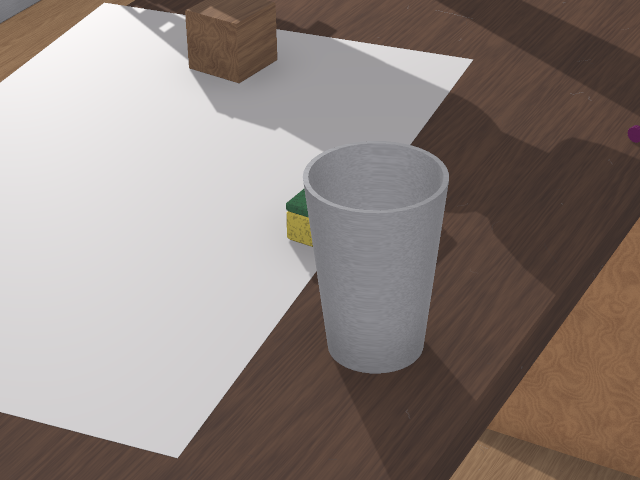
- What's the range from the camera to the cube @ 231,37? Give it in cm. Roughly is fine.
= 118
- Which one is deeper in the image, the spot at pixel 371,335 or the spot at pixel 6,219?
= spot at pixel 6,219
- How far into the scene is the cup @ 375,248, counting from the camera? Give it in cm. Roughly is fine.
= 82
